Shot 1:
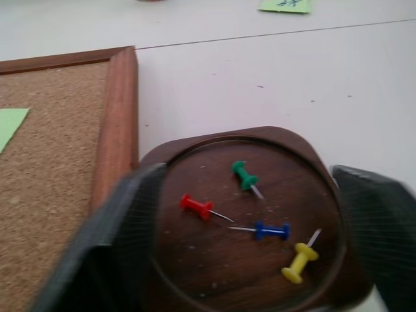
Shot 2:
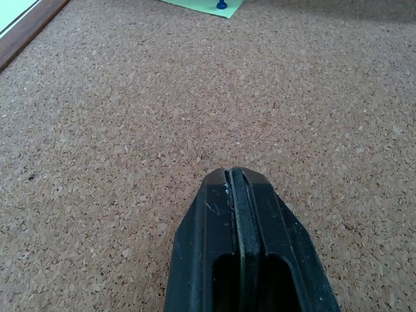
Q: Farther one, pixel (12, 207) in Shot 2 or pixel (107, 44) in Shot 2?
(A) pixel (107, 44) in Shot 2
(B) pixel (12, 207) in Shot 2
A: (A) pixel (107, 44) in Shot 2
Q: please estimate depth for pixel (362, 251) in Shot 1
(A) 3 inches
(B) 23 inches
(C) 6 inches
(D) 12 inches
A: (A) 3 inches
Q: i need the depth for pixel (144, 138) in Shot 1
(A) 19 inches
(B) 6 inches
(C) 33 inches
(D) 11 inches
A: (B) 6 inches
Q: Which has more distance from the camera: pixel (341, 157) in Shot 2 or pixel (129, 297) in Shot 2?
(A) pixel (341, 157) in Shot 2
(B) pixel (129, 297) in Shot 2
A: (A) pixel (341, 157) in Shot 2
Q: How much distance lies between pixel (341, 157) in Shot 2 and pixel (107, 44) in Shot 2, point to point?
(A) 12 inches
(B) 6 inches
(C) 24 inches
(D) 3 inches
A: (B) 6 inches
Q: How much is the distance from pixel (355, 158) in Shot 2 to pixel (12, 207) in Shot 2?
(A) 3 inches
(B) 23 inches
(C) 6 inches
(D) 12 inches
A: (C) 6 inches
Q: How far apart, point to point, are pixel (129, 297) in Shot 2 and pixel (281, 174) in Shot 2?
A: 3 inches
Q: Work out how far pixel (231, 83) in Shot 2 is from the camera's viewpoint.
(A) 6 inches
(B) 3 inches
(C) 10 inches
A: (A) 6 inches
